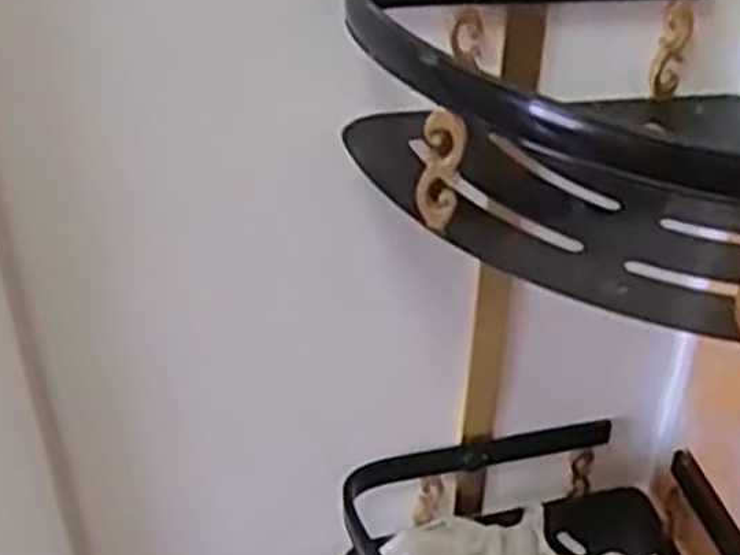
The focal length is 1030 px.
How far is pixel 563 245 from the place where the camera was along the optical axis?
1.327 feet

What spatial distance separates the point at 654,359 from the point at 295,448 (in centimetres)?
24.7

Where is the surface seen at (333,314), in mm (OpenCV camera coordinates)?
(-22, 24, 653)

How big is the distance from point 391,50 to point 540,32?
0.110 m

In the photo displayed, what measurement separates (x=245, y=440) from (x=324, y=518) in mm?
76

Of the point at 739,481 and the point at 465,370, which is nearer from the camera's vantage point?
the point at 739,481

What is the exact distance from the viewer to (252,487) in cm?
72.2

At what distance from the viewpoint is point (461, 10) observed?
465mm

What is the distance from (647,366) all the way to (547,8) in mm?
254

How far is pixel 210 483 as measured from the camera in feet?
2.428

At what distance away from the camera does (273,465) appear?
0.711m

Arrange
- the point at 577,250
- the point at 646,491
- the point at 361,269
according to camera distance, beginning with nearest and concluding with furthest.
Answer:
the point at 577,250, the point at 361,269, the point at 646,491

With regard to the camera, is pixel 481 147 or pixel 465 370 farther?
pixel 465 370

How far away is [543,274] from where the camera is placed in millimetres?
389

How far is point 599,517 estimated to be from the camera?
68.6cm

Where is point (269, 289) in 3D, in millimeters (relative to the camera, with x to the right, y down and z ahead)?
(-62, 8, 658)

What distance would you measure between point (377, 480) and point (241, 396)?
125mm

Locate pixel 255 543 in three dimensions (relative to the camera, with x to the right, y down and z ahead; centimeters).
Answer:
(-8.0, 18.7, 72.8)

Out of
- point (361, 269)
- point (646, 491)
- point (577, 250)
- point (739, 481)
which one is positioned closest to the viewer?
point (577, 250)

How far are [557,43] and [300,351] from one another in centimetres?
27.6

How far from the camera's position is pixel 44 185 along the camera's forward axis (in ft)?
2.349

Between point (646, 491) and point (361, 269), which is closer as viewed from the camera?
point (361, 269)

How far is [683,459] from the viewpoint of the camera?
63.4cm
